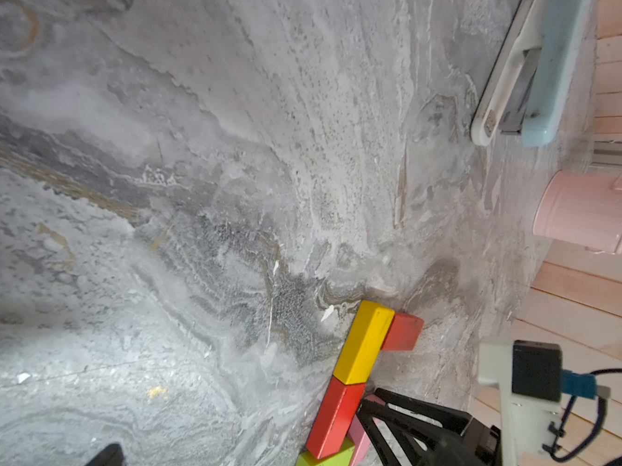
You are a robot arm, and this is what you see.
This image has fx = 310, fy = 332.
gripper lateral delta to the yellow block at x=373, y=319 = right by 6.6 cm
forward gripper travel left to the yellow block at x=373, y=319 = 12.3 cm
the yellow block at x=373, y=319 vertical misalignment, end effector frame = down by 3.8 cm
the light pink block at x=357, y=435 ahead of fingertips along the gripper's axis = 12.6 cm
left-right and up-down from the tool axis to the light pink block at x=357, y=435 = right by 6.9 cm; down by 15.6 cm
